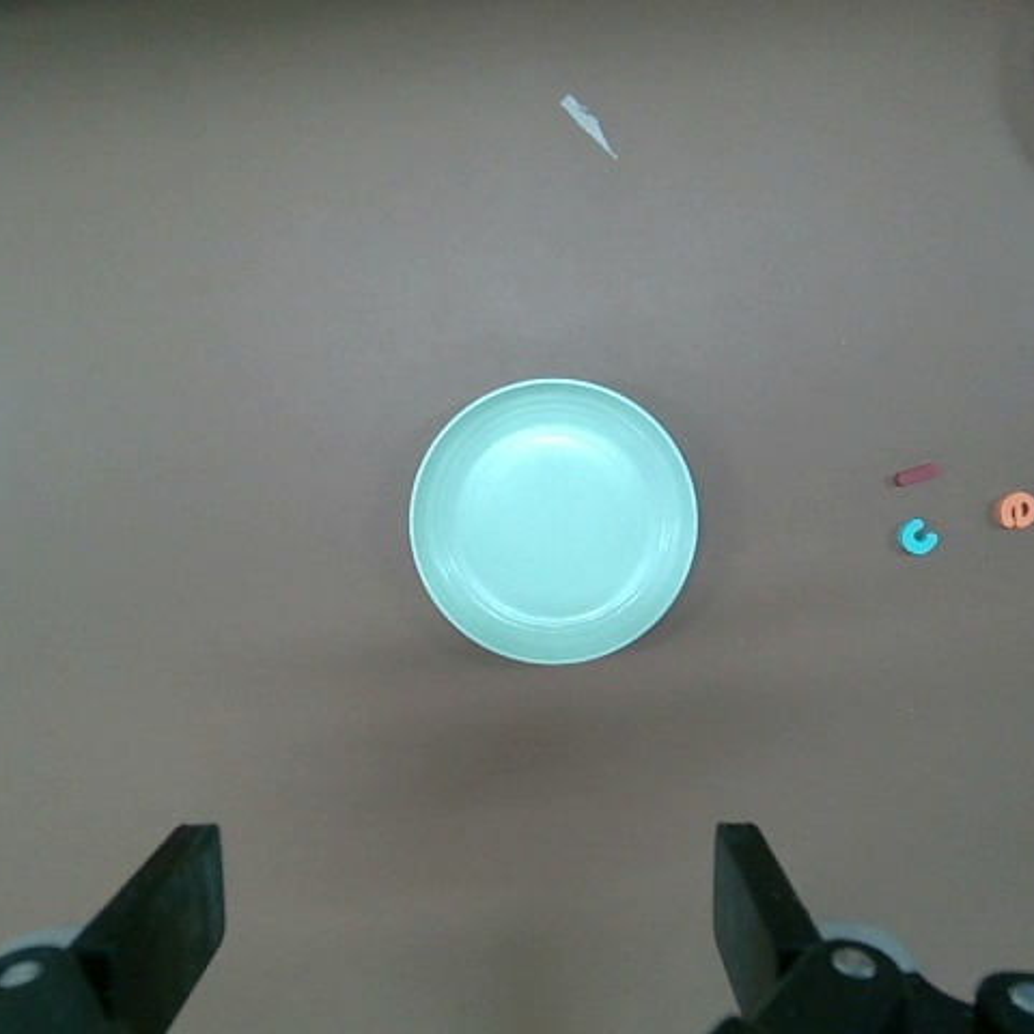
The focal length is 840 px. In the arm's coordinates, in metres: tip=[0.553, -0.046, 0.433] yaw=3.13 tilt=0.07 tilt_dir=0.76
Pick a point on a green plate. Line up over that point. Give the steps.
Green plate: at (552, 494)
Spot straight below the gripper: (538, 532)
Gap right in the picture ~ 0.010 m
Gap up in the picture ~ 0.027 m
Picture right, in the arm's axes = (cos(yaw), sin(yaw)) = (cos(3.13), sin(3.13)) = (-1.000, 0.012)
Picture up, in the arm's axes = (-sin(yaw), cos(yaw)) = (-0.012, -1.000)
Move = gap right * picture right + gap up * picture up = 0.010 * (-1.000, 0.012) + 0.027 * (-0.012, -1.000) = (-0.010, -0.027) m
New position = tip + move = (0.553, -0.046) + (-0.010, -0.027) = (0.543, -0.073) m
Distance to move = sqrt((-0.010)**2 + (-0.027)**2) = 0.029 m
Already lined up (within 0.02 m)? 0.029 >= 0.02, so no
